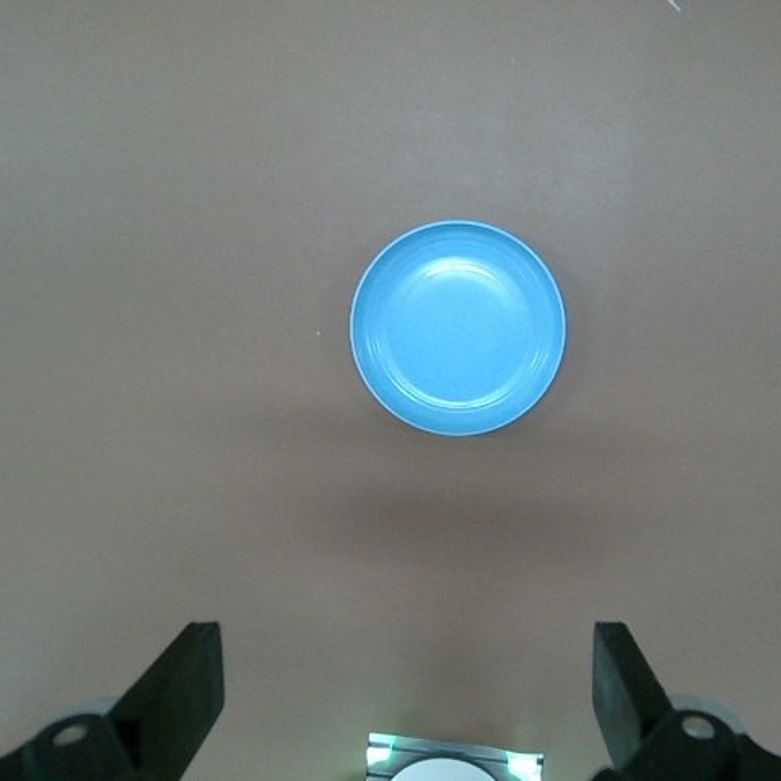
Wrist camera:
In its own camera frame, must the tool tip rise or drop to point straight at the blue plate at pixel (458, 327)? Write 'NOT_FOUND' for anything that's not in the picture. As shown by the wrist cam, the gripper reaches the blue plate at pixel (458, 327) in aim by moving up.
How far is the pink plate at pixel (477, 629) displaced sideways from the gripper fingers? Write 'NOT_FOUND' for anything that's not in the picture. NOT_FOUND
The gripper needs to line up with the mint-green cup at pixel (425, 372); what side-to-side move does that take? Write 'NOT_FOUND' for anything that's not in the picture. NOT_FOUND
